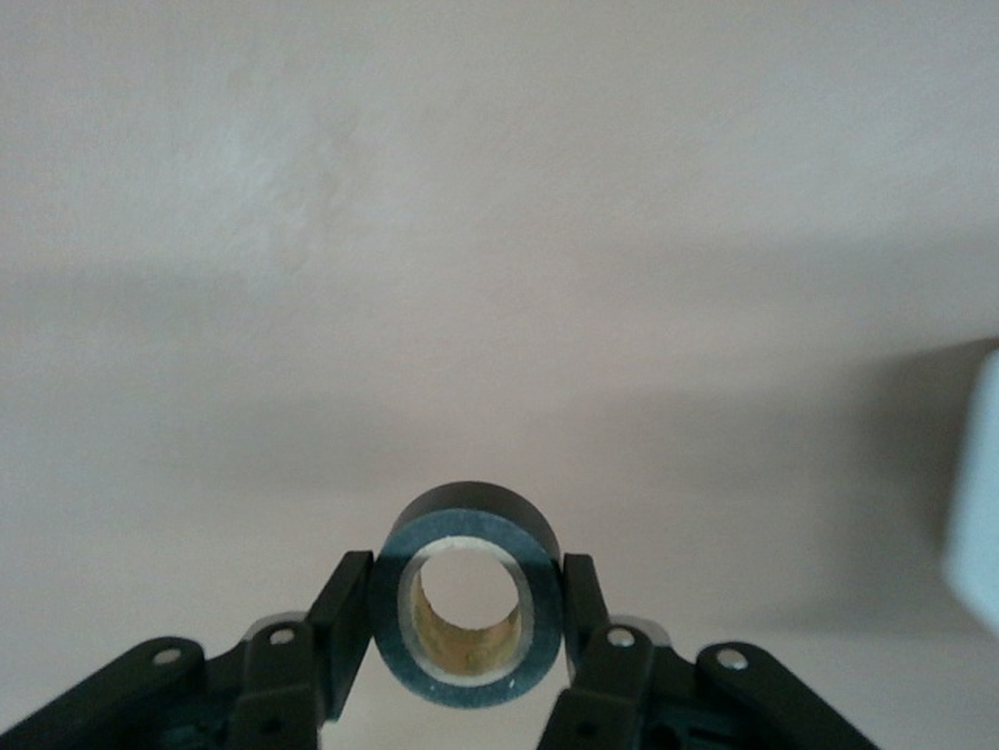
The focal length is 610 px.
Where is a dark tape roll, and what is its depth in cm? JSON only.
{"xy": [453, 664], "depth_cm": 15.6}
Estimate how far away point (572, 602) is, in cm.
13.4
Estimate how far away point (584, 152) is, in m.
0.29
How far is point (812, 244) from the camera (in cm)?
29.1
